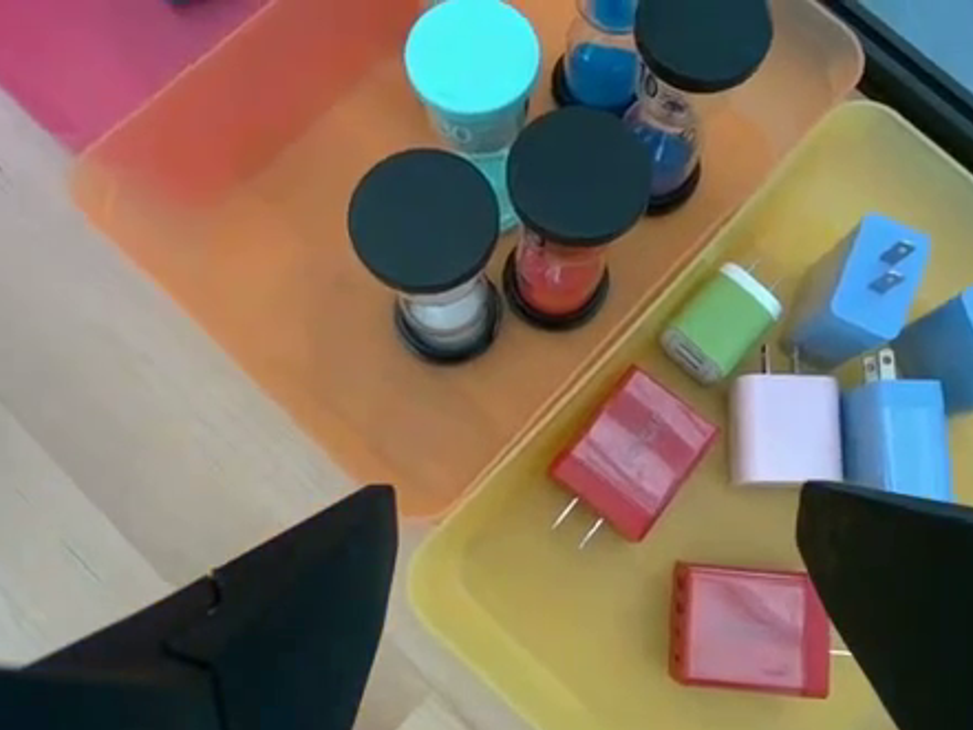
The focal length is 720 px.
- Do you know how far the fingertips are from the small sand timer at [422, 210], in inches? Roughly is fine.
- 6 in.
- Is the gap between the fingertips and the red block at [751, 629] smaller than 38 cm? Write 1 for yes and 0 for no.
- 1
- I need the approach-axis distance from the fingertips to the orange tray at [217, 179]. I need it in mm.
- 229 mm.
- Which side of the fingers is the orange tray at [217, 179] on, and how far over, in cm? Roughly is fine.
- Left by 15 cm.
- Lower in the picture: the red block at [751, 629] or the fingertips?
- The red block at [751, 629].
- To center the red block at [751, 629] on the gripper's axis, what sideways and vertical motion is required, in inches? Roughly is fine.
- Right by 3 in and down by 5 in.
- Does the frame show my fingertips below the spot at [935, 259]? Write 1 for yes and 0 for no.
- 1.
